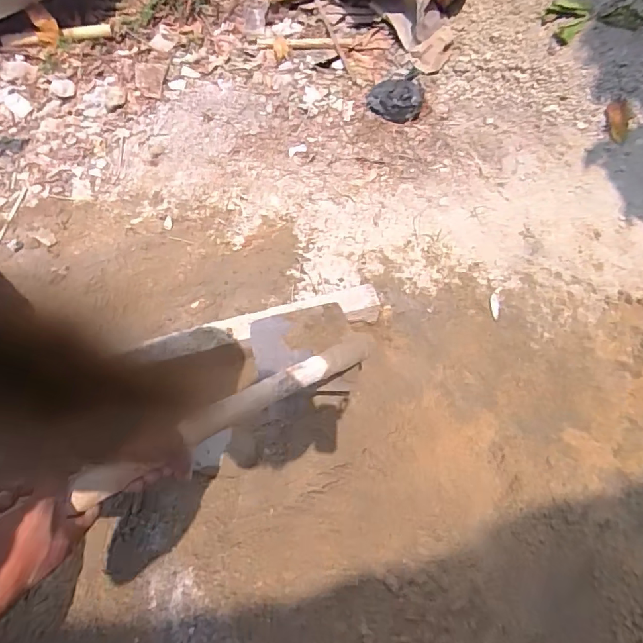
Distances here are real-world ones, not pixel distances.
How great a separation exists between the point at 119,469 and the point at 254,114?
4.870 feet

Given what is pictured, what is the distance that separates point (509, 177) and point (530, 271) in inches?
15.20

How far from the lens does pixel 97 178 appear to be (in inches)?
60.78

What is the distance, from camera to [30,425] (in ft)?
1.991

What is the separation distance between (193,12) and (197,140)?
2.320 ft

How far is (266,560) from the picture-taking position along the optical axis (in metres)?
0.854

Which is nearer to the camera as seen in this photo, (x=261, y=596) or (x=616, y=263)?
(x=261, y=596)

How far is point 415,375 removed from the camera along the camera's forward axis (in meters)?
1.289

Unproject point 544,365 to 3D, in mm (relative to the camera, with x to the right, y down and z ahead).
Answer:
(586, 105, 1310)

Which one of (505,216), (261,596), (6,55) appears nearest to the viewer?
(261,596)

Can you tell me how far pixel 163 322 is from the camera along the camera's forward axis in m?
1.330

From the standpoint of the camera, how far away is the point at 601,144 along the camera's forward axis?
172.0 cm

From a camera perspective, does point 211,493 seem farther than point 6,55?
No

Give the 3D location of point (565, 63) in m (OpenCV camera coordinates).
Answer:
(0.961, -1.023, 1.785)

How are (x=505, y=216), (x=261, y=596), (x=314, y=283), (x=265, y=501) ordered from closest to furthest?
(x=261, y=596)
(x=265, y=501)
(x=314, y=283)
(x=505, y=216)

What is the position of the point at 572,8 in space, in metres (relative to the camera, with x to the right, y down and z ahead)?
(0.990, -1.237, 1.759)

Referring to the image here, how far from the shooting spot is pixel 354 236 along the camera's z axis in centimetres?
146.2

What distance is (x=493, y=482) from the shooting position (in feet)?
3.743

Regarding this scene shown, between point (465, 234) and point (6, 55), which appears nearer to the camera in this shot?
point (465, 234)

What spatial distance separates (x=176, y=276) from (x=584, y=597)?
120.1 centimetres

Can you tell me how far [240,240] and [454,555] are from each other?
0.975 meters

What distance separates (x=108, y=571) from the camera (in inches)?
37.59

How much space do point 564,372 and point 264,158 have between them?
1.128 meters
